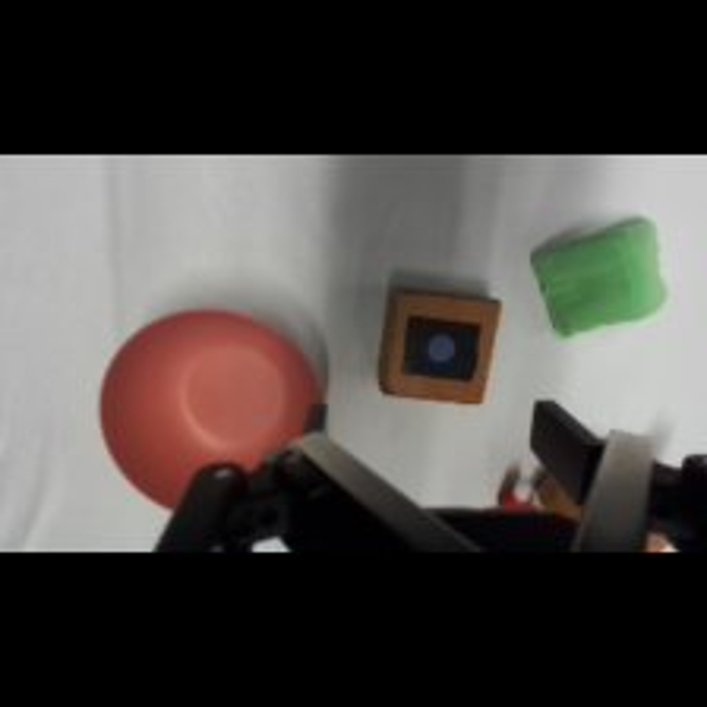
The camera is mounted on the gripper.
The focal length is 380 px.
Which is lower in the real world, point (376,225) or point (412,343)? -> point (376,225)
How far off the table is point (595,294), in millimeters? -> 36
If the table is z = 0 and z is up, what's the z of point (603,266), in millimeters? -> 42
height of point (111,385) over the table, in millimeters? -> 56
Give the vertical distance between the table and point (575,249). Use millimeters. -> 31
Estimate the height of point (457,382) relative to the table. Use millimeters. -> 37
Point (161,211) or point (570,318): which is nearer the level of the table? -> point (161,211)
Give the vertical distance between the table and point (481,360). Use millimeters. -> 37
